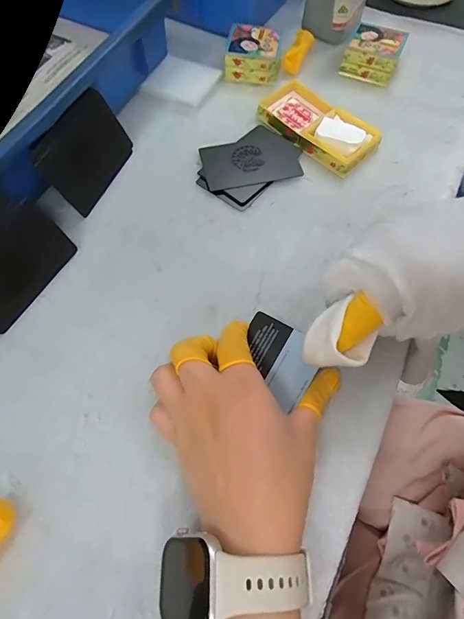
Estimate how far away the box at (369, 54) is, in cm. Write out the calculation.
Edge pixels: (382, 26), (366, 82)
Actual size ≈ 6.1 cm
Size in the image = √((382 − 366)² + (82 − 26)²) = 58 px
Focal length ≈ 380 px
Depth = focal length × actual size ÷ size in the image = 380 × 6.1 ÷ 58 = 40.0 cm
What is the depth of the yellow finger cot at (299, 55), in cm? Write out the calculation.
Edge pixels: (308, 31), (286, 73)
Actual size ≈ 5.1 cm
Size in the image = √((308 − 286)² + (73 − 31)²) = 47 px
Depth = focal length × actual size ÷ size in the image = 380 × 5.1 ÷ 47 = 41.2 cm
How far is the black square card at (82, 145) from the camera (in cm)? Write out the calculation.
Edge pixels: (115, 115), (50, 186)
Actual size ≈ 7.8 cm
Size in the image = √((115 − 50)² + (186 − 115)²) = 96 px
Depth = focal length × actual size ÷ size in the image = 380 × 7.8 ÷ 96 = 30.9 cm
